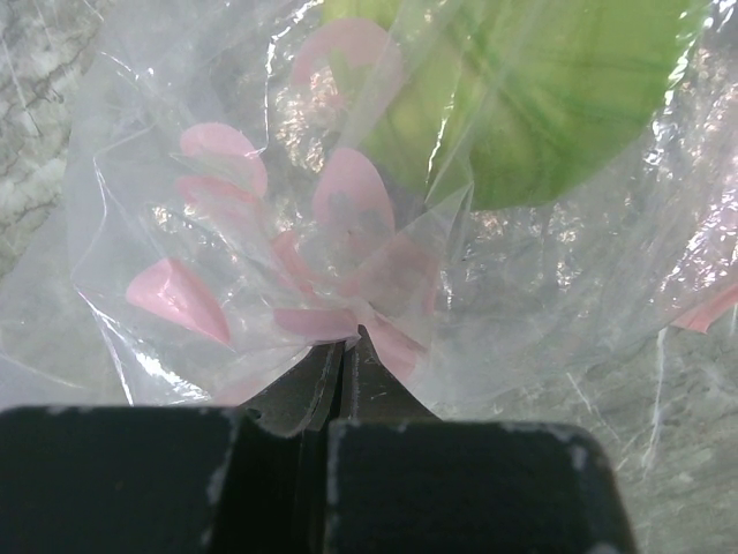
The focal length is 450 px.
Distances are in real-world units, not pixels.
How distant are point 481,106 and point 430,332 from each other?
109mm

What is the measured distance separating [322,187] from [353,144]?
0.96 inches

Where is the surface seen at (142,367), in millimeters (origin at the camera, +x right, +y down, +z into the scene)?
(-130, 51, 259)

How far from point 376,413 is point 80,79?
0.672 feet

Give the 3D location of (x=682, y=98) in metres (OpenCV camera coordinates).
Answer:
(0.124, -0.071, 0.176)

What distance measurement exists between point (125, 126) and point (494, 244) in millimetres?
178

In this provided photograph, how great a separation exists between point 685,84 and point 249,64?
0.176 m

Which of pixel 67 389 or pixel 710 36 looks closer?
pixel 710 36

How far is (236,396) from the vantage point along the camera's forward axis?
0.252 metres

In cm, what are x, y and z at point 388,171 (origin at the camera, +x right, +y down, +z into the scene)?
(0.9, -4.8, 20.1)

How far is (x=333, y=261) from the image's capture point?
21.4cm

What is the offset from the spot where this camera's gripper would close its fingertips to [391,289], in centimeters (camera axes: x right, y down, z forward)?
(1.7, -1.3, 6.7)

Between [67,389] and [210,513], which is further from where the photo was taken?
[67,389]

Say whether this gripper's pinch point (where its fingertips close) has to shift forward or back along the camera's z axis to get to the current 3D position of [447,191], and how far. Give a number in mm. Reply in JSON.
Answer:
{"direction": "forward", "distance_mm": 51}

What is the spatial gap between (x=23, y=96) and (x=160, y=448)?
23.8cm

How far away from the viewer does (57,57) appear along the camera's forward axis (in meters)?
0.192

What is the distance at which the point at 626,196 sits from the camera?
192mm

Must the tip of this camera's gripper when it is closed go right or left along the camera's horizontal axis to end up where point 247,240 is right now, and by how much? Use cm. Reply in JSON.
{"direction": "left", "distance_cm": 5.3}

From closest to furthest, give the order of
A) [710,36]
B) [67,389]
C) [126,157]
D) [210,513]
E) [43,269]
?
[210,513]
[710,36]
[126,157]
[43,269]
[67,389]

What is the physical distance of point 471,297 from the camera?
0.218 metres

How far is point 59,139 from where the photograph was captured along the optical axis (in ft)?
0.678

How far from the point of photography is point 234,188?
216 mm

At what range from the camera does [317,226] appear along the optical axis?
8.43 inches

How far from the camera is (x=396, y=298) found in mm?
219

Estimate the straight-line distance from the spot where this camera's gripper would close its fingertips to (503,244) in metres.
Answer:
0.096

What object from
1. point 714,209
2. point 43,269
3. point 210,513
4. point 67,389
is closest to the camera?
point 210,513

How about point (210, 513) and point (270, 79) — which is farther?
point (270, 79)
